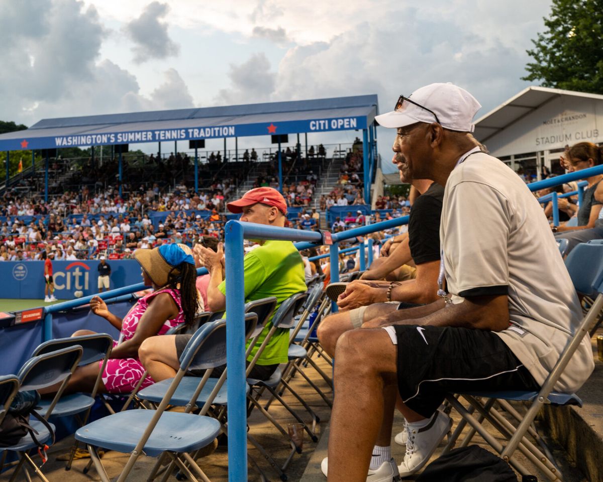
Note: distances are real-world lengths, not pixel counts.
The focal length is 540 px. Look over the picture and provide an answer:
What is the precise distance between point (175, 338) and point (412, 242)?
1650 millimetres

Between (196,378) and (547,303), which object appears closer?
(547,303)

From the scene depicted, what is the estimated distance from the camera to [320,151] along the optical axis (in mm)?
32719

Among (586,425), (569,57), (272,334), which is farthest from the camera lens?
(569,57)

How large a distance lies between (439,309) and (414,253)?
1.87ft

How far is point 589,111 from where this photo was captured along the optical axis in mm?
18734

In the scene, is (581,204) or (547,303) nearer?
(547,303)

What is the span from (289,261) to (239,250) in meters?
1.89

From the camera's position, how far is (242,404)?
1.69m

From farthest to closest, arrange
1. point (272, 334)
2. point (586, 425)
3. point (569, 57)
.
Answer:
point (569, 57) > point (272, 334) > point (586, 425)

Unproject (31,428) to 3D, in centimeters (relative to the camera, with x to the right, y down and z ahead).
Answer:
(-137, 95, 275)

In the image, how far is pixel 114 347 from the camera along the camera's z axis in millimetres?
3943

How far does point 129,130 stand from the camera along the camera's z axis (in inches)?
1134

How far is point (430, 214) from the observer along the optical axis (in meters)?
2.67

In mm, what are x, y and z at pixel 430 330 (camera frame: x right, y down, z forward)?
(432, 299, 1813)

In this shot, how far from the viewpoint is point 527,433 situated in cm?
308

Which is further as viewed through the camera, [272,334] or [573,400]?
[272,334]

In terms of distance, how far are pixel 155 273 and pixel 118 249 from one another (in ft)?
64.9

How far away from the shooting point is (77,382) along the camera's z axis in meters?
3.56

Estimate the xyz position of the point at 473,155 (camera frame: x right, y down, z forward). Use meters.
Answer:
(0.63, -0.31, 1.99)

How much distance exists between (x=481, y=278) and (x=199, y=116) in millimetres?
34942

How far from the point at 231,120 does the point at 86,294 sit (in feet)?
51.8

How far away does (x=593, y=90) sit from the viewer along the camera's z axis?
26.2m
